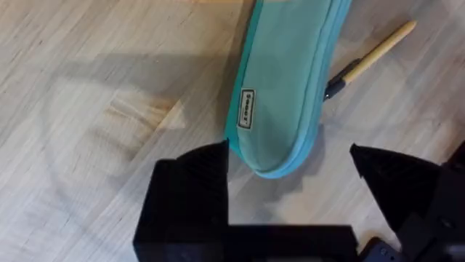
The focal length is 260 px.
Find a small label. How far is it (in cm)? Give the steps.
Location: (247, 117)
Edge pixels: (244, 128), (248, 89)
Size in pixels = sqrt((248 - 244)^2 + (128 - 89)^2) = 39 px
True size: about 3.3 cm
Depth = focal length * true size / size in pixels = 260 * 3.3 / 39 = 22.0 cm
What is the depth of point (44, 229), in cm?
24.2
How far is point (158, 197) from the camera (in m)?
0.118
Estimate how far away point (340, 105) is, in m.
0.299
